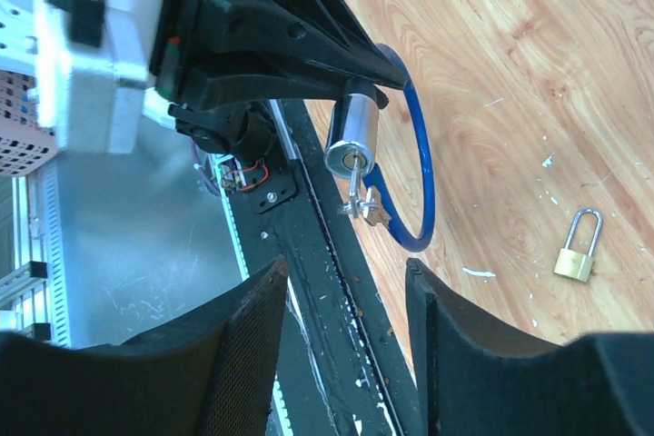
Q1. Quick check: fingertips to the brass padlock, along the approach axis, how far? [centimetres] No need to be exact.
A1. 12

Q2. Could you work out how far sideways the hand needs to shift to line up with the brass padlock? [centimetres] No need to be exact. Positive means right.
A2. +21

